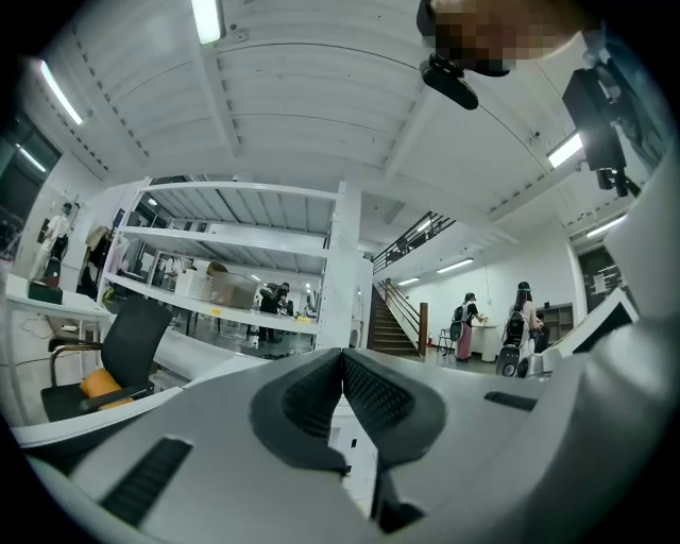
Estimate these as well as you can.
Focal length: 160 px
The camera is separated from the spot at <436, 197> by 1886 millimeters.
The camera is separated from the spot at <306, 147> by 1571 millimeters.
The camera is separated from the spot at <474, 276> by 3280 millimeters.
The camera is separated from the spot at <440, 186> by 1823 millimeters.
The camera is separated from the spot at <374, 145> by 1472 millimeters.
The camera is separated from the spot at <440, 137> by 1203 millimeters.
